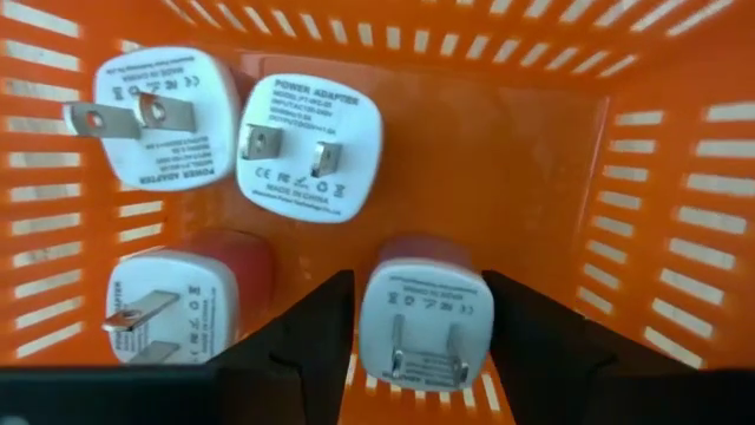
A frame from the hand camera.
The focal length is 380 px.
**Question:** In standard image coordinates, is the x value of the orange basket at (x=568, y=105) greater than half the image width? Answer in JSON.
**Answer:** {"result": "yes"}

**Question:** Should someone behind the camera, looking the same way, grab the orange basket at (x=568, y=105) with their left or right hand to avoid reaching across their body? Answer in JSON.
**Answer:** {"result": "right"}

